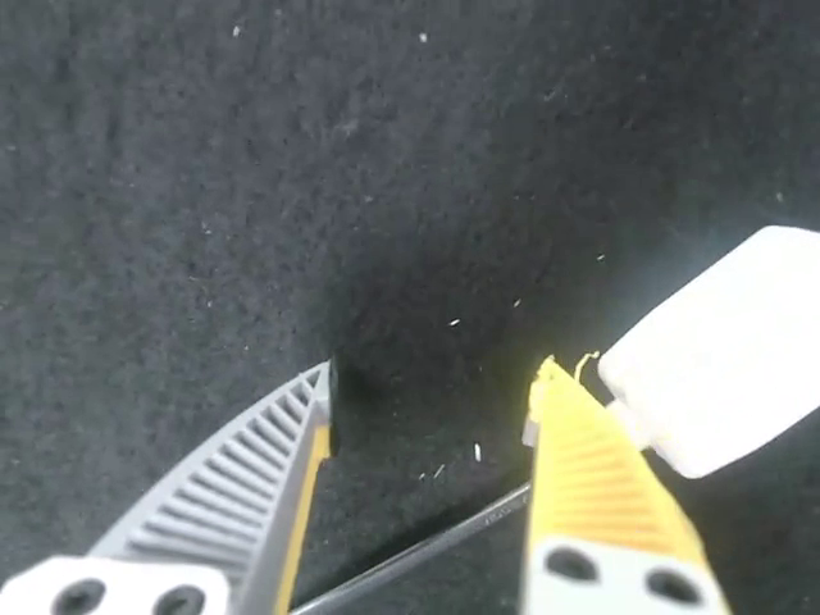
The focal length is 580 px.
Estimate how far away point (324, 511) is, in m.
0.136
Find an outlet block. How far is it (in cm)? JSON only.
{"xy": [724, 365], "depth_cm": 11.1}
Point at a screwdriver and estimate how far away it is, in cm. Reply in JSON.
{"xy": [410, 555], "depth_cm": 14.1}
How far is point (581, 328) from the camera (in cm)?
13.1
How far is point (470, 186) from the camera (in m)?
0.122
